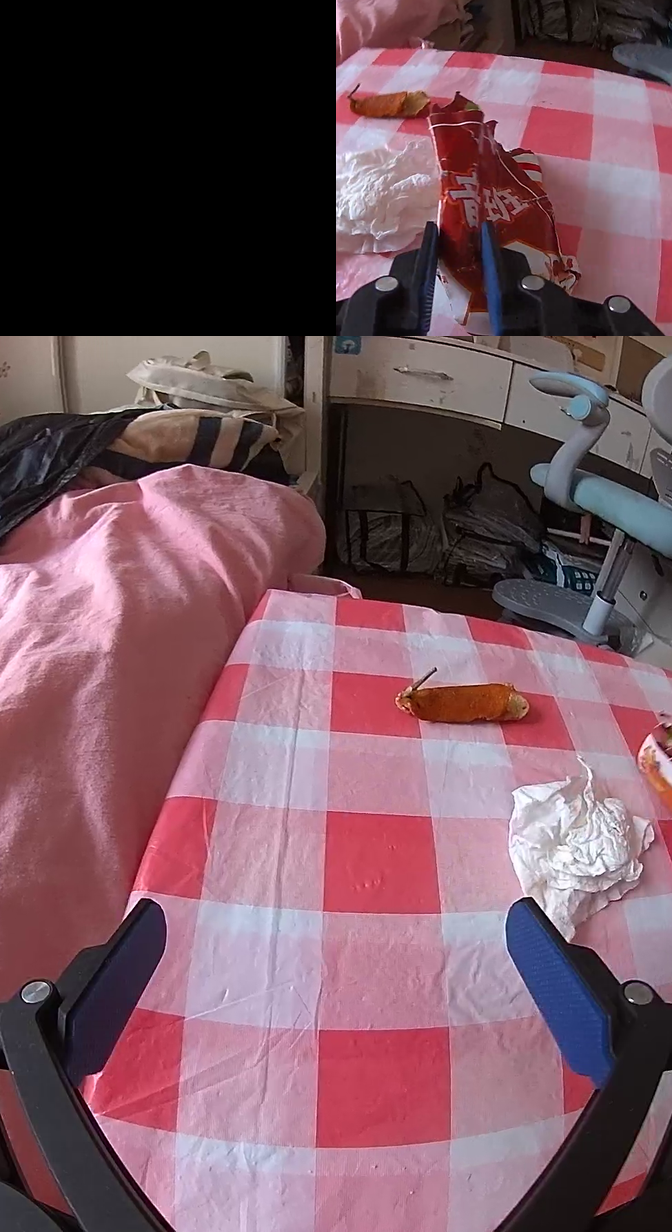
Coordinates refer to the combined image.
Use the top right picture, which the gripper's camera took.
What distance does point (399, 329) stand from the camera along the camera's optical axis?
0.202 ft

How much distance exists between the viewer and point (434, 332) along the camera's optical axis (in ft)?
0.43

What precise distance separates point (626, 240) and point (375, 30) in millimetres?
460

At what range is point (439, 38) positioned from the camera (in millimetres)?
558

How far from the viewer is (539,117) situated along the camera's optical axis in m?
0.24

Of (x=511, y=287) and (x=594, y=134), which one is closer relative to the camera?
(x=511, y=287)

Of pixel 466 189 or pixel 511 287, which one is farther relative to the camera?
pixel 466 189

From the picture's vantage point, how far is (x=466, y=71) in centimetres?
29.2

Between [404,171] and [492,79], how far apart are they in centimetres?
14.5

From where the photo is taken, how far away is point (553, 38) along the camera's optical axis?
3.872 ft

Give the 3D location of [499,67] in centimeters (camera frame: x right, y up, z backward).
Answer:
(-0.3, 10.8, -29.0)

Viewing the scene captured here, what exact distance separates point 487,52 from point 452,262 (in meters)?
1.03

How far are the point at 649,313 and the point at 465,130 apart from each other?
0.15 m

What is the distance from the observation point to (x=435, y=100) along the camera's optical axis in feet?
0.86

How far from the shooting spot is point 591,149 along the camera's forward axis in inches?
8.25

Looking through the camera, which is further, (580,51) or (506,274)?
(580,51)

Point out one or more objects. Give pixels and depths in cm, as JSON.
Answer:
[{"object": "red snack wrapper", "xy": [492, 194], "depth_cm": 13.5}, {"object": "red-and-white checked table", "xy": [619, 140], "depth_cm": 21.3}]

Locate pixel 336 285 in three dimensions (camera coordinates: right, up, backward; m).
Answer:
(-0.105, -0.078, -0.147)
